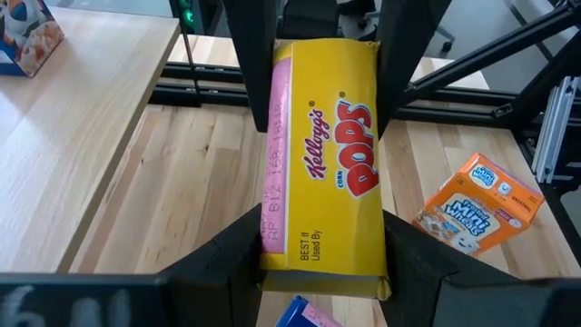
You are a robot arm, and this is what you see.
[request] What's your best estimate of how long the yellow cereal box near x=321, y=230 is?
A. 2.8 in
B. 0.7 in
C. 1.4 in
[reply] A.
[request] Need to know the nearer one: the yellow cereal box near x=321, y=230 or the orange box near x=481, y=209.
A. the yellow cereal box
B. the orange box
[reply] A.
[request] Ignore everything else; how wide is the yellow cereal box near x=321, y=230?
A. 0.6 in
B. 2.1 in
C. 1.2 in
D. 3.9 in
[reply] C.
